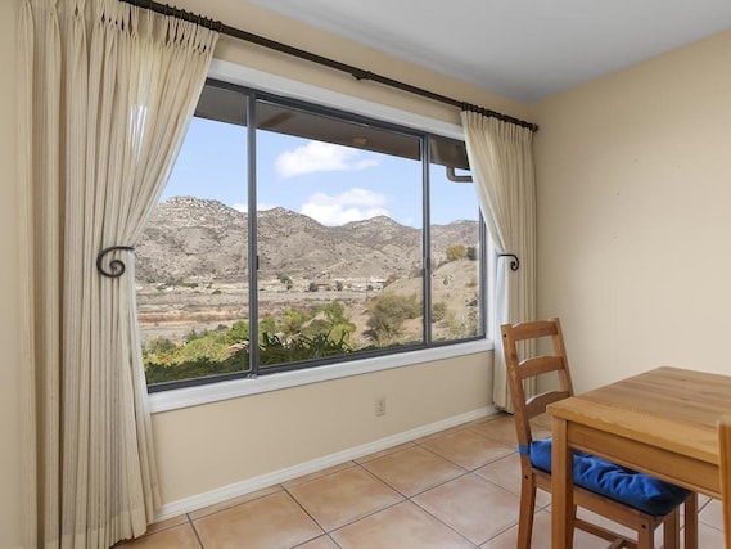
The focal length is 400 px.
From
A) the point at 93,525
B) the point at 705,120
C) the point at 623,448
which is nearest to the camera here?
the point at 623,448

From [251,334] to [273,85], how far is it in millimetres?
1390

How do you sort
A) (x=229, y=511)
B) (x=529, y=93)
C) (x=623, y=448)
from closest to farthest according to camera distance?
1. (x=623, y=448)
2. (x=229, y=511)
3. (x=529, y=93)

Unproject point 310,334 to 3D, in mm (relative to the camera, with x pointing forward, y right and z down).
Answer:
(2573, -349, 385)

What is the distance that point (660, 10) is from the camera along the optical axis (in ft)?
7.14

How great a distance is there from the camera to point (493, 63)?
9.23ft

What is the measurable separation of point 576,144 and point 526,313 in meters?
1.40

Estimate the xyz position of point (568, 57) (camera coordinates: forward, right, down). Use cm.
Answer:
(269, 139, -149)

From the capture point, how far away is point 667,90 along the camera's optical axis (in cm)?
260

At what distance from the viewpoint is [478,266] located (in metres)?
3.38

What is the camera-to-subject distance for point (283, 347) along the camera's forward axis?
2.45 metres

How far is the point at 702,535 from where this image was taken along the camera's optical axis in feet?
5.68

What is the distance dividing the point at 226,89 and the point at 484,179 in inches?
73.6

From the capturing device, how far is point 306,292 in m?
2.57

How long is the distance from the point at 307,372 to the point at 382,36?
6.89ft

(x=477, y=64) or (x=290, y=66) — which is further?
(x=477, y=64)

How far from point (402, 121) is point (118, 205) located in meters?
1.81

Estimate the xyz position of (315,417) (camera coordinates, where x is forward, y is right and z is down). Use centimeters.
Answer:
(240, -29, 85)

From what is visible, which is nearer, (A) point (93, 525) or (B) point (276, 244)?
(A) point (93, 525)

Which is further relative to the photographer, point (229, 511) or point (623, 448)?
point (229, 511)

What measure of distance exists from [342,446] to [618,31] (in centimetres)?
306

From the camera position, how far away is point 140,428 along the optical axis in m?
1.85

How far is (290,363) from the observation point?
2.44 m
